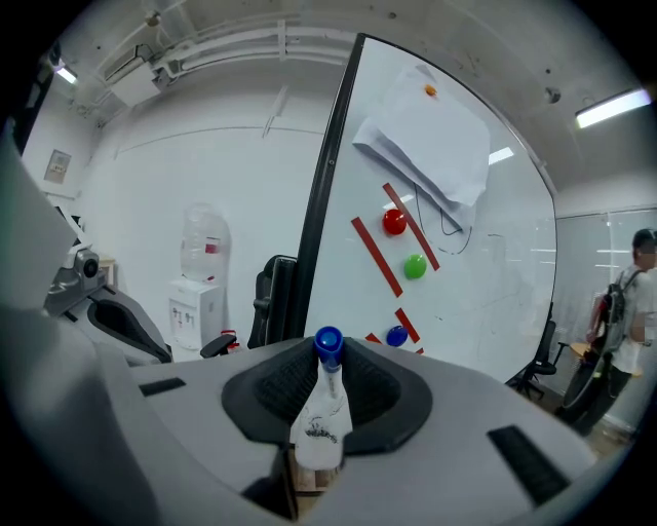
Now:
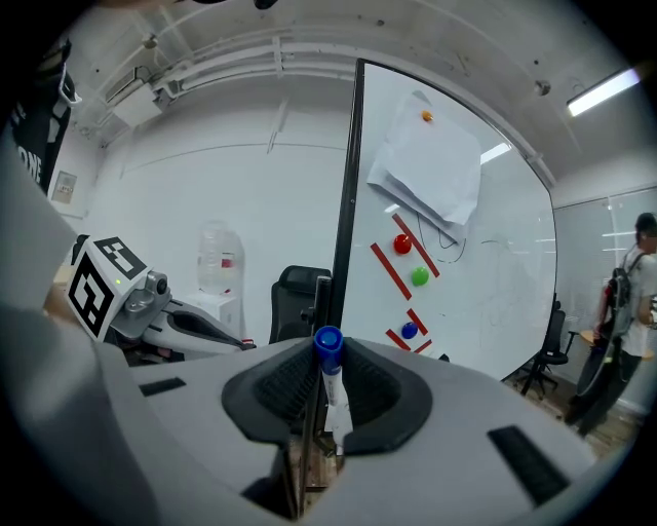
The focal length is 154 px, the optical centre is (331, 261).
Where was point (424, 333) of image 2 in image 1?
[415, 340]
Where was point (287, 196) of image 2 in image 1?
[280, 182]
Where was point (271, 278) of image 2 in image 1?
[257, 267]
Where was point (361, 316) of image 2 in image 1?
[334, 314]
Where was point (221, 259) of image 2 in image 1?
[205, 244]
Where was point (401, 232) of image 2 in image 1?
[394, 207]
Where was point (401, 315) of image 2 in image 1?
[388, 317]
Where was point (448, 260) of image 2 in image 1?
[450, 250]
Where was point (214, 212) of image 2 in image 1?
[202, 195]
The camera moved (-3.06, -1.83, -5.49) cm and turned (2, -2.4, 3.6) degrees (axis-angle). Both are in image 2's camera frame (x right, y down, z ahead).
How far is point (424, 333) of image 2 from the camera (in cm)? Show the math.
Match in image 1: (415, 340)
Lens distortion: too large to triangulate
Depth ≈ 23.2 cm
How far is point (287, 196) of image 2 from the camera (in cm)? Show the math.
Match in image 1: (280, 182)
Lens distortion: too large to triangulate
Depth ≈ 115.4 cm
